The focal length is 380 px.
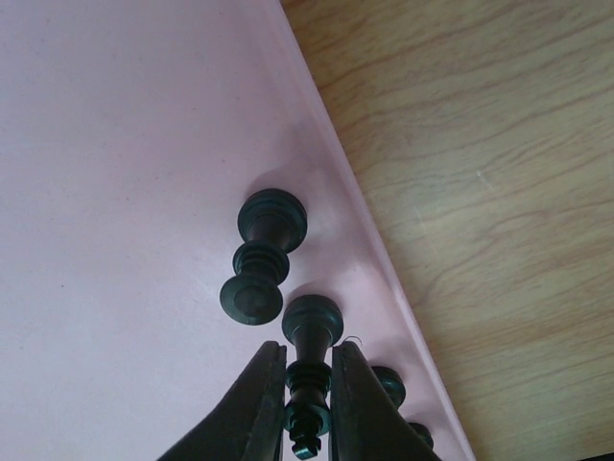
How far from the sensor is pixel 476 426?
151 mm

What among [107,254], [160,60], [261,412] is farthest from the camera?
[107,254]

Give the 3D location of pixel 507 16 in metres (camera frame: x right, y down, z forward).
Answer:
(0.046, -0.049, 0.085)

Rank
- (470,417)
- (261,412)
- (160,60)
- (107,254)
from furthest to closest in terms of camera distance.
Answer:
(470,417) > (107,254) > (160,60) > (261,412)

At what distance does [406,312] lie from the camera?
120 mm

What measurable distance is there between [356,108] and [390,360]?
8.7 centimetres

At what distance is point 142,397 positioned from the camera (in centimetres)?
14.6

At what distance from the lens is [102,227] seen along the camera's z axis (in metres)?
0.111

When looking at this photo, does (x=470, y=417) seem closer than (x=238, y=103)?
No

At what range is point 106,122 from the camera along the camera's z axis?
0.096m

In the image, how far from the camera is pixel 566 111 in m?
0.094

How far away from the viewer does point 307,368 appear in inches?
3.82

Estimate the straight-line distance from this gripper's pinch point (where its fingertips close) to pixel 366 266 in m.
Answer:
0.034

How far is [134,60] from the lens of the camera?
89 millimetres

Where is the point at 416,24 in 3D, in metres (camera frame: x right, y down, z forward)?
(0.025, -0.047, 0.086)

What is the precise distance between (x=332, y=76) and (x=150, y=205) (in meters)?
0.061

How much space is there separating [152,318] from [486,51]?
126 mm

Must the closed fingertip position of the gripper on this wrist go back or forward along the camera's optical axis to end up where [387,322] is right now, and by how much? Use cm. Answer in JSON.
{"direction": "forward", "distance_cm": 2.9}

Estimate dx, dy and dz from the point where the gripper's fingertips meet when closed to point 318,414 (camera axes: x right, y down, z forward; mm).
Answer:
(1, 9, -8)

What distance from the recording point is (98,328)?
0.426 feet

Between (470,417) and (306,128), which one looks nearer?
(306,128)

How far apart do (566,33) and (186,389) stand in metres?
0.161

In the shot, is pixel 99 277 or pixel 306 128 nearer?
pixel 306 128

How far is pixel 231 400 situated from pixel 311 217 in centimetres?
5.6

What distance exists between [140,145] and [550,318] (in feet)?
0.454

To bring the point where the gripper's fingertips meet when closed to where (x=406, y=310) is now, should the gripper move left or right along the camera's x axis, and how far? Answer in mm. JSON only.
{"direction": "right", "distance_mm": 30}

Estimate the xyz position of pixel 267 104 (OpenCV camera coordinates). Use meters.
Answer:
(-0.010, -0.031, 0.093)
